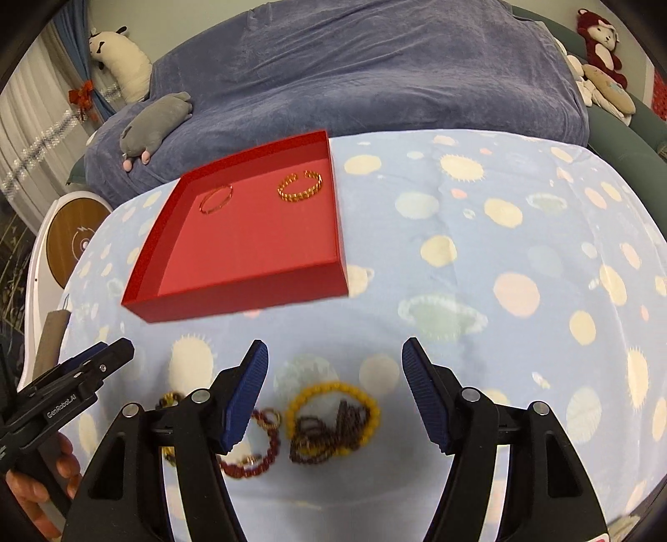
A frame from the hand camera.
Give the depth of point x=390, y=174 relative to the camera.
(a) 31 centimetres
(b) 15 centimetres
a
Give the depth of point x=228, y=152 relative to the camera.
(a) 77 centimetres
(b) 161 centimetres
a
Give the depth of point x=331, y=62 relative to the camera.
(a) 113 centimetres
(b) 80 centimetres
b
